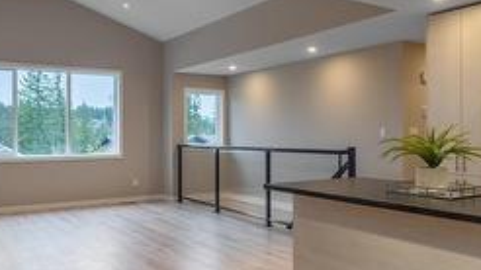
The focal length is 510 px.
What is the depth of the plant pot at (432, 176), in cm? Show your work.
Edges: (413, 177), (451, 176)
Real span: about 20.5 cm
Apparent span = sqrt((451 - 413)^2 + (177 - 176)^2) = 38 px
Distance = focal length * real span / apparent span = 510 * 20.5 / 38 = 275.1 cm
